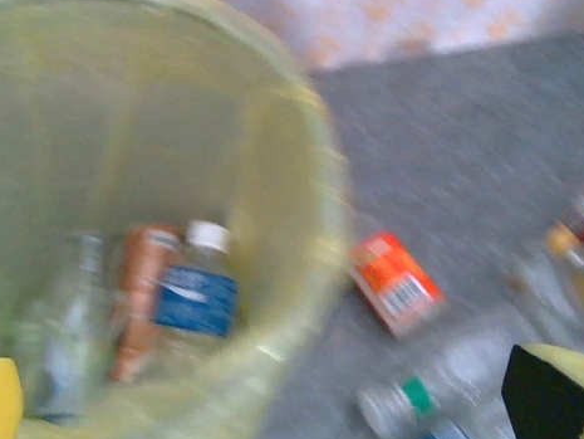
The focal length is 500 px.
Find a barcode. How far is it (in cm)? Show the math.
Position in the image: (406, 294)
Edge pixels: (388, 310), (421, 285)
Apparent span = √((421 - 388)² + (310 - 285)²) = 41 px
Actual span ≈ 3.7 cm
Distance from the camera = focal length × actual span / apparent span = 500 × 3.7 / 41 = 45.1 cm
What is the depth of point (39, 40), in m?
0.303
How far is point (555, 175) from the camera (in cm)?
60.3
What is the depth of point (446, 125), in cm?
63.5
